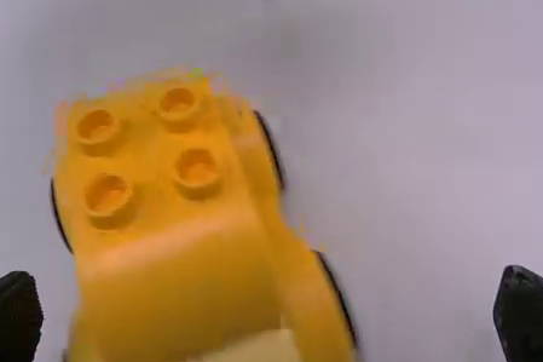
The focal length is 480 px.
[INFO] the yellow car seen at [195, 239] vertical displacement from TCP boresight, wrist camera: 0.018 metres up.
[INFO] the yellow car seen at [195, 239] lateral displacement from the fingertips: 0.012 metres left.
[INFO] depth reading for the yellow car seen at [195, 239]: 0.083 metres.
